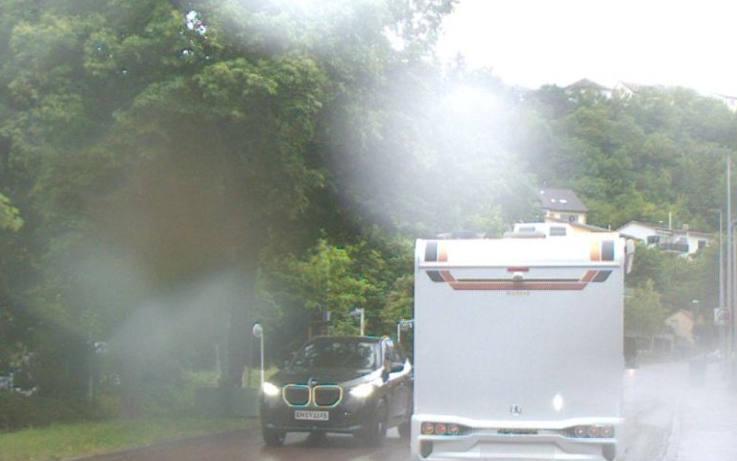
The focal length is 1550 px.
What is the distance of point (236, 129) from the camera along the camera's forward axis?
2420 centimetres

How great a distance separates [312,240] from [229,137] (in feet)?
40.9

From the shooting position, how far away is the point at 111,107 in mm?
25204

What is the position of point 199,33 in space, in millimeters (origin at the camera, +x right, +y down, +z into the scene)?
(-2676, -2965, 24695)

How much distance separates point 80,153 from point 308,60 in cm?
389

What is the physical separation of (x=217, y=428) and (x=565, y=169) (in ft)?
35.9

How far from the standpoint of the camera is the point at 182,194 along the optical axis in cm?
2625

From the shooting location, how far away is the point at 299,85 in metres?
23.1

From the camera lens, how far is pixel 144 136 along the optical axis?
76.9 ft

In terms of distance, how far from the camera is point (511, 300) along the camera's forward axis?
52.1 feet

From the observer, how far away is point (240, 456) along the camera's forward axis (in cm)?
2124

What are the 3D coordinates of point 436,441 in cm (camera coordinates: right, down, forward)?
(70, 206, 1584)

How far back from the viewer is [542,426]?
15.7m

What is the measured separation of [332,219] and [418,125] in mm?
3814

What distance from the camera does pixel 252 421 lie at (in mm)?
27386

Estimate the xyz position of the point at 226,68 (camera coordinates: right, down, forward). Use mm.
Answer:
(-2084, -2250, 22875)

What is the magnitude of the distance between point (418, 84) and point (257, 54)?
8.72 meters

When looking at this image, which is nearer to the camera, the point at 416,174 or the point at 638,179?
the point at 638,179

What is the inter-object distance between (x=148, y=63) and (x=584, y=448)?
12876 millimetres
